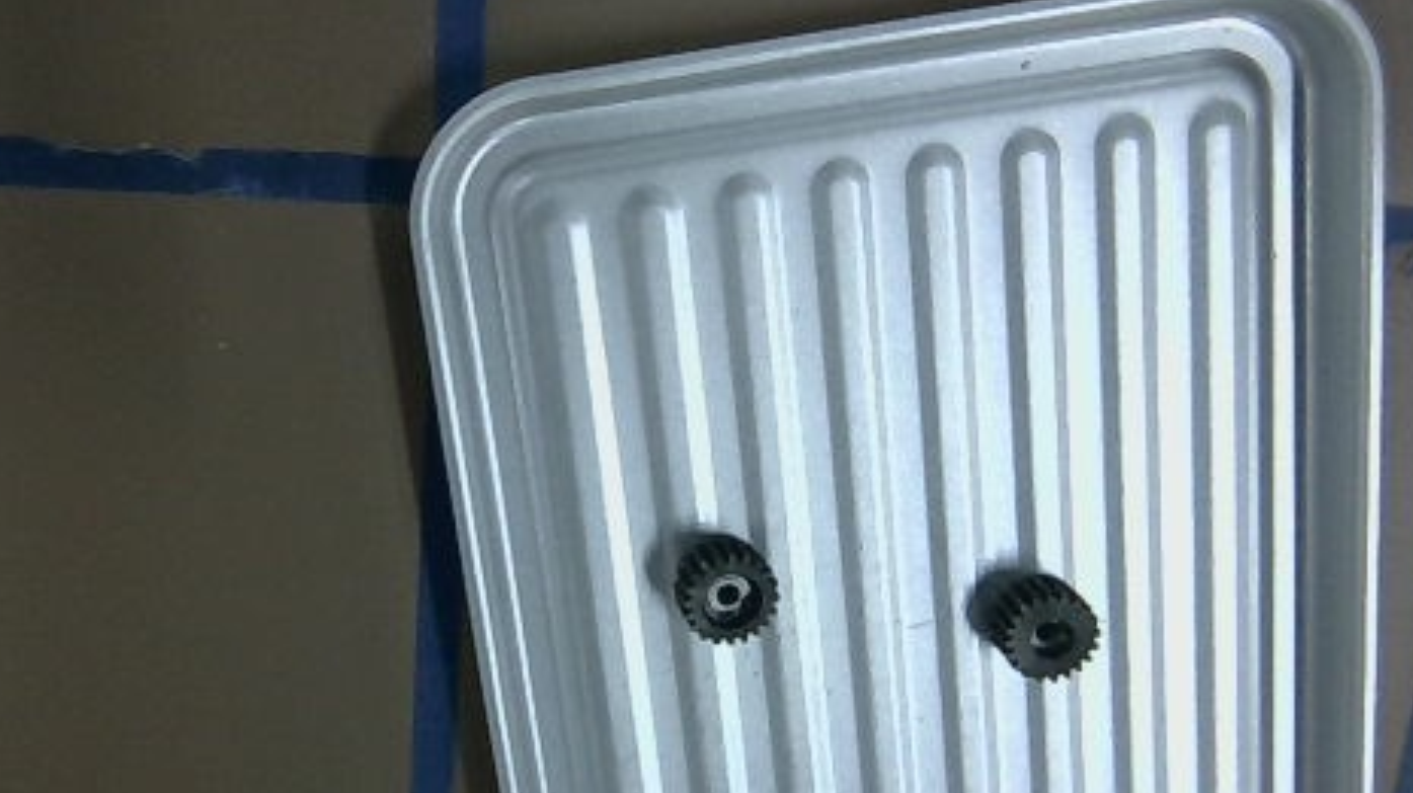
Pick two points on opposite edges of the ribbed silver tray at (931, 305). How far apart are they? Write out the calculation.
Physical size ≈ 20.0 cm
Edges: (478, 640), (1373, 503)
Size in the image = √((1373 − 478)² + (640 − 503)²) = 905 px
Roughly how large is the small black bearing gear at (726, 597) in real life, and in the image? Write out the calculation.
Physical size ≈ 2.3 cm
Edges: (726, 536), (726, 642)
Size in the image = 642 − 536 = 106 px
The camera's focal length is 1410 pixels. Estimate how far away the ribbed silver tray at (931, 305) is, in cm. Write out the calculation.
Depth = focal length × physical size / size in the image = 1410 × 20.0 / 905 = 31.2 cm
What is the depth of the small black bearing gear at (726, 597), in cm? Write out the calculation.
Depth = focal length × physical size / size in the image = 1410 × 2.3 / 106 = 30.6 cm
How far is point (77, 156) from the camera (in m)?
0.283
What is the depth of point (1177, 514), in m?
0.315
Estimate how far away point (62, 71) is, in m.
0.278
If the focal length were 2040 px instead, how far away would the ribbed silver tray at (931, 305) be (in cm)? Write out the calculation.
Depth = focal length × physical size / size in the image = 2040 × 20.0 / 905 = 45.1 cm
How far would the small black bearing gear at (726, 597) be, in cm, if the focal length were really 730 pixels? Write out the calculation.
Depth = focal length × physical size / size in the image = 730 × 2.3 / 106 = 15.8 cm
